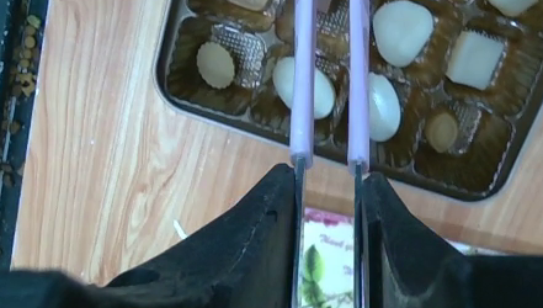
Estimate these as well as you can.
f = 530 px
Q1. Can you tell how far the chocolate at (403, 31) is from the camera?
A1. 26.6 cm.

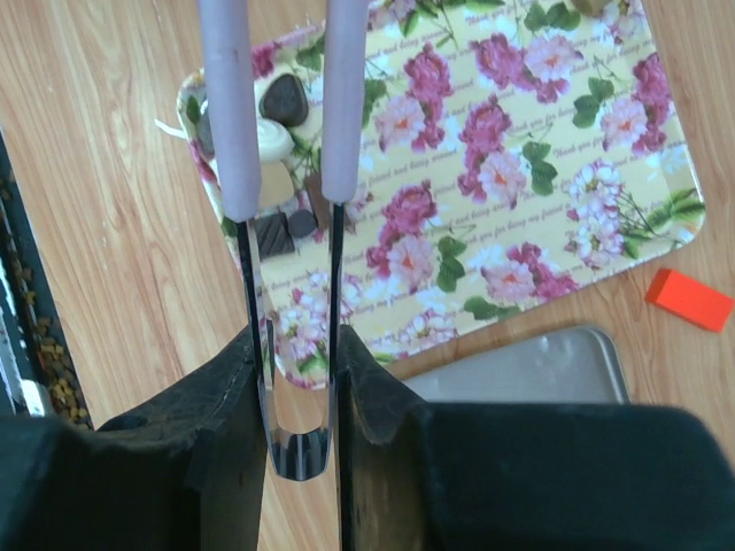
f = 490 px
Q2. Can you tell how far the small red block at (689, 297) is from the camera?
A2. 34.5 cm.

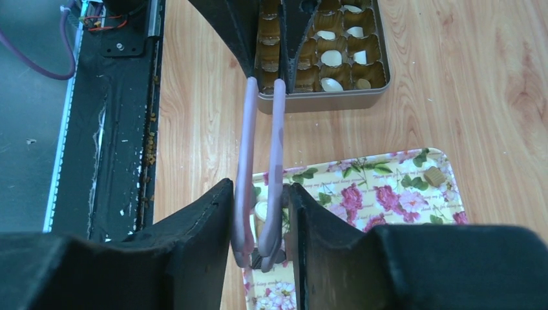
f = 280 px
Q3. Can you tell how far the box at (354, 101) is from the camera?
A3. 38.3 cm.

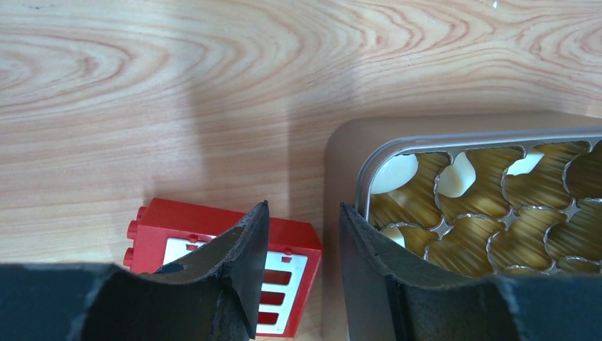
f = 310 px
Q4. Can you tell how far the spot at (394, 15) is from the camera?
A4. 16.8 cm.

